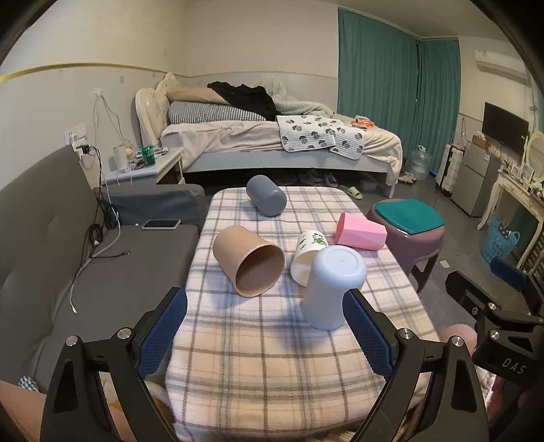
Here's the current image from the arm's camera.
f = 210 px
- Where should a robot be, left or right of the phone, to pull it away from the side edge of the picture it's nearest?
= right
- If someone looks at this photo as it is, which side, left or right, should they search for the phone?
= left
